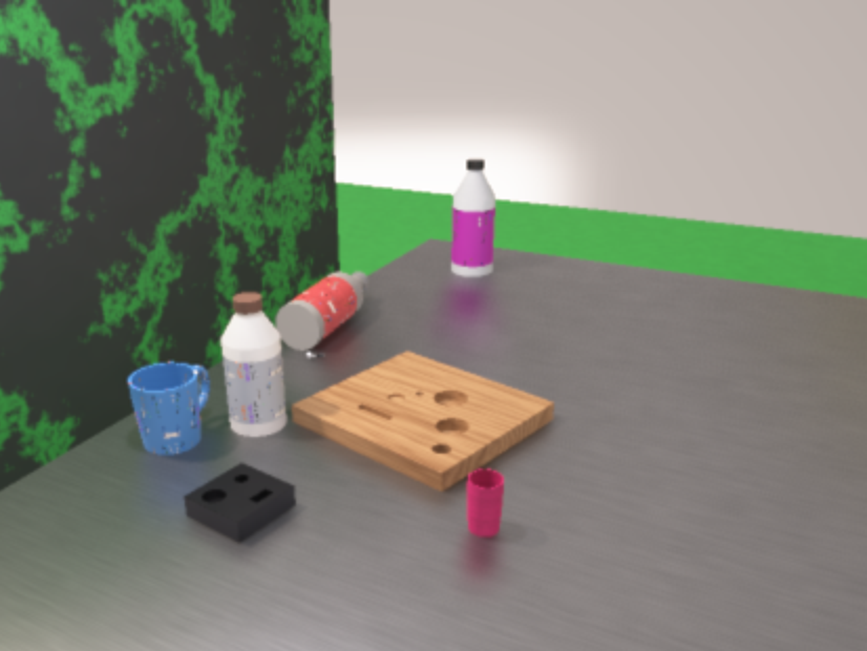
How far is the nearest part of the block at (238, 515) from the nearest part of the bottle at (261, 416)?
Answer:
9.0 centimetres
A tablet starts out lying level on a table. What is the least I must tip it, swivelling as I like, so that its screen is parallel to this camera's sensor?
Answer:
68°
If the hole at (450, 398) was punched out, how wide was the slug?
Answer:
3.9 centimetres
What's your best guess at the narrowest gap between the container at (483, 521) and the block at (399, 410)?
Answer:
5.3 centimetres
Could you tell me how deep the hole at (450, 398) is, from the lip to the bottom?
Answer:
1.2 centimetres
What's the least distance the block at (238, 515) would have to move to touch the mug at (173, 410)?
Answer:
9.0 centimetres
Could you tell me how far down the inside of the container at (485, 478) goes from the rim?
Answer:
4.5 centimetres
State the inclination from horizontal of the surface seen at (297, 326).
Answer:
90°
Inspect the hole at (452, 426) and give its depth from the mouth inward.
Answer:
1.4 centimetres
